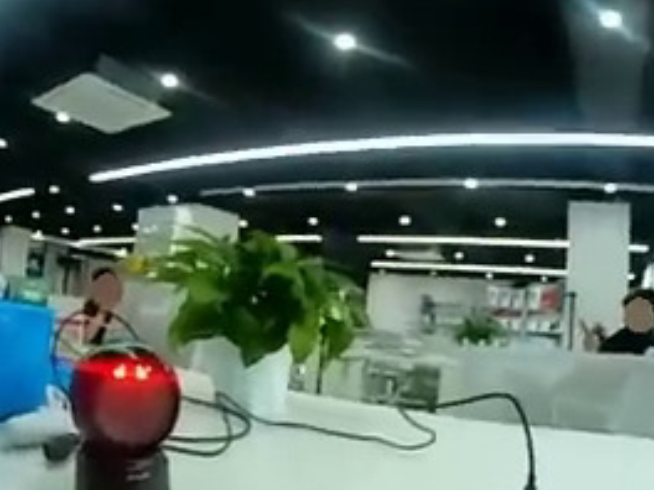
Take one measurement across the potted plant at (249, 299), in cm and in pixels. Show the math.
Real size ≈ 27.3 cm
Endpoints: (191, 238), (306, 358)
Size in the image = sqrt((306 - 191)^2 + (358 - 238)^2) = 166 px
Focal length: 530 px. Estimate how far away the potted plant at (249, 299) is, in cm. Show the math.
Distance from the camera = focal length * real size / size in the image = 530 * 27.3 / 166 = 87.2 cm
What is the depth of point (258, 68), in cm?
342.6
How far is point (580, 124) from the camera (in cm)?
378.3
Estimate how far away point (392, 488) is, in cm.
53.5
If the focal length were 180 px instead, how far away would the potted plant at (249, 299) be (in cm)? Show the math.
Distance from the camera = focal length * real size / size in the image = 180 * 27.3 / 166 = 29.6 cm
